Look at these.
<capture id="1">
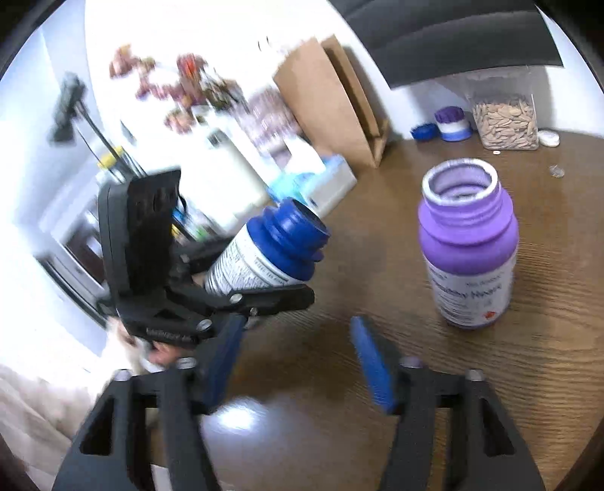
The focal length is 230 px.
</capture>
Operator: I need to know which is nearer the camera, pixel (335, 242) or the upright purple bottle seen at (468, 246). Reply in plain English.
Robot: The upright purple bottle seen at (468, 246) is nearer.
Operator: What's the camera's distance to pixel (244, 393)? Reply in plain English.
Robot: Around 20.0 centimeters.
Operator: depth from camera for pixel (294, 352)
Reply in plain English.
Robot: Pixel (294, 352) sits about 20.7 centimeters away.
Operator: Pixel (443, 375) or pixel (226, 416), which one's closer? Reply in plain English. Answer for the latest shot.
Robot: Pixel (443, 375).
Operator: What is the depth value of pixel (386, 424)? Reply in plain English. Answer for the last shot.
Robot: About 11.5 centimeters.
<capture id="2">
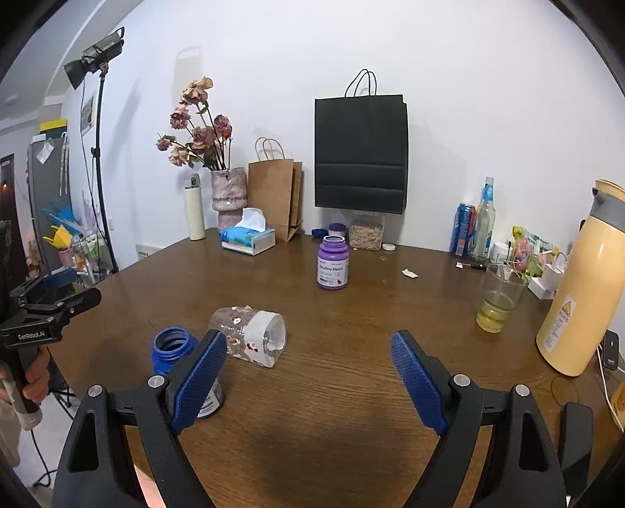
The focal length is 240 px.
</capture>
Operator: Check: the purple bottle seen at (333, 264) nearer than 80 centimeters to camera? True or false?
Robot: True
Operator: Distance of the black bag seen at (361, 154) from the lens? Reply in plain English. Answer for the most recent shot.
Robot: Depth: 57.2 centimeters.
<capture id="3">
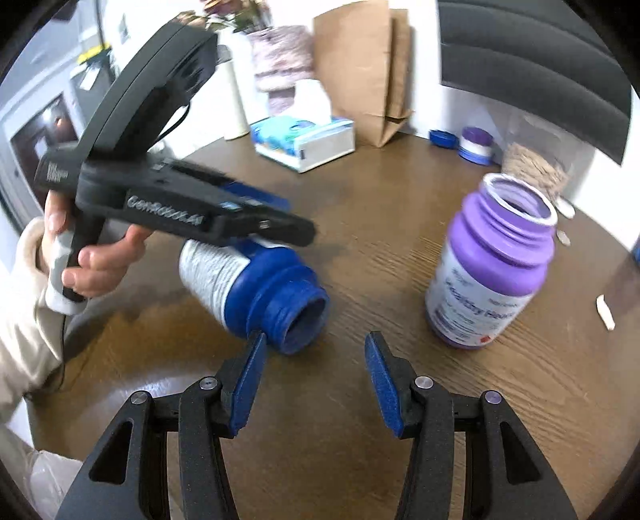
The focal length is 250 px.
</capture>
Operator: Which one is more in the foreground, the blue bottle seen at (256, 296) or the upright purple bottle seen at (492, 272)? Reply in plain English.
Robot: Going with the upright purple bottle.
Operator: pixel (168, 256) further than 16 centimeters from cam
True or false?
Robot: True
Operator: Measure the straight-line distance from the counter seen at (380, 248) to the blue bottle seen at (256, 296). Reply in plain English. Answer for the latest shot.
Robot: About 12.8 centimeters, straight-line.
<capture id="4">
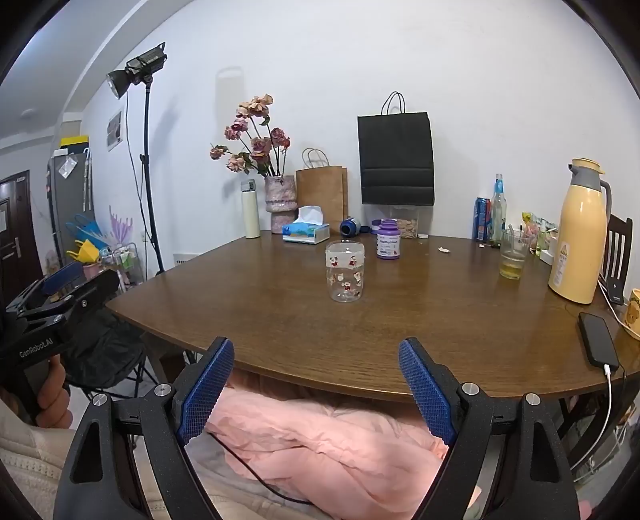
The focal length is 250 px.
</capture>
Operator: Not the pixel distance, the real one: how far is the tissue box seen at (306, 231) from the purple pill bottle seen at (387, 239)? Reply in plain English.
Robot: Estimated: 29.6 centimeters.
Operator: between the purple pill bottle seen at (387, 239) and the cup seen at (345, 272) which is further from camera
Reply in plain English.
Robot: The purple pill bottle is further away.
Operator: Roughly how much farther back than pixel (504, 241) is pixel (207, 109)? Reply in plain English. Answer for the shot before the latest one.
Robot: 36.4 centimeters.
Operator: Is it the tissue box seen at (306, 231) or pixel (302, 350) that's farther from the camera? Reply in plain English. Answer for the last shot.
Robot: The tissue box seen at (306, 231) sits farther back.
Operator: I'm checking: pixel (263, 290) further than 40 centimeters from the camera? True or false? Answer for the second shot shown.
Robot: True
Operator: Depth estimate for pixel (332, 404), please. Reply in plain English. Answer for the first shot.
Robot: Somewhere near 14.8 centimeters.
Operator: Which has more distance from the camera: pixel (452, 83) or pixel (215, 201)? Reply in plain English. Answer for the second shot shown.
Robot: Probably pixel (215, 201).
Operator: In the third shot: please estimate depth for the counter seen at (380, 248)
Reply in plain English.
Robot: It's 20.7 centimeters away.
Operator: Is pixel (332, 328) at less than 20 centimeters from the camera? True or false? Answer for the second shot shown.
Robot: False
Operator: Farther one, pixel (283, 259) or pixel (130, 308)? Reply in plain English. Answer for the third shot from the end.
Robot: Pixel (283, 259) sits farther back.
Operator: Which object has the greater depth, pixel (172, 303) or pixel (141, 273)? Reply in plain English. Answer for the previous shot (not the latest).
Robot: That would be pixel (141, 273).
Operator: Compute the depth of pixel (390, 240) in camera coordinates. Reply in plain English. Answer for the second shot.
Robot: Somewhere near 76.5 centimeters.
